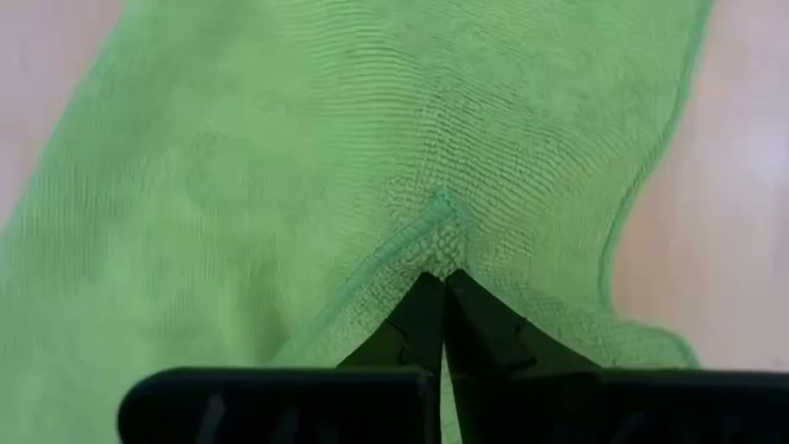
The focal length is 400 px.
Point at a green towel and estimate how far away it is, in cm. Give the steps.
Position in the image: (311, 148)
Endpoints: (10, 222), (621, 222)
Span in the image = 621 − 10 = 611 px
True span ≈ 23.6 cm
Distance from the camera = focal length × true span ÷ span in the image = 400 × 23.6 ÷ 611 = 15.5 cm
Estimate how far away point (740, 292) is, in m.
0.146
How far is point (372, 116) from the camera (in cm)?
14.5
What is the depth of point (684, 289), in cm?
14.9
